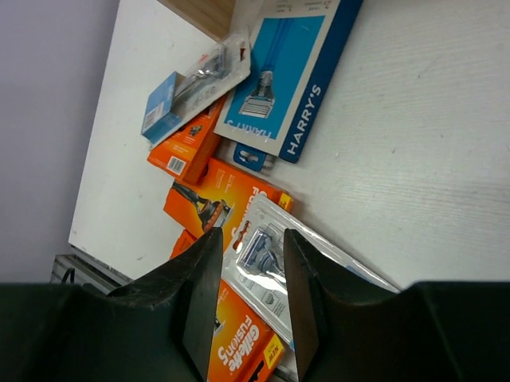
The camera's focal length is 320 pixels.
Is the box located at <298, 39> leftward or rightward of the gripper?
Right, that's it.
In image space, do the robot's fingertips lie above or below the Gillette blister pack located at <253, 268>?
In the frame, the robot's fingertips are above the Gillette blister pack located at <253, 268>.
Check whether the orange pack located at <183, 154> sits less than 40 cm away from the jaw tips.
yes
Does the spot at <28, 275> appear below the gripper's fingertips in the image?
Yes.
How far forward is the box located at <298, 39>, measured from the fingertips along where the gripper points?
Something like 25.0 cm.
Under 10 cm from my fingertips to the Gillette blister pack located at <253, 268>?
no
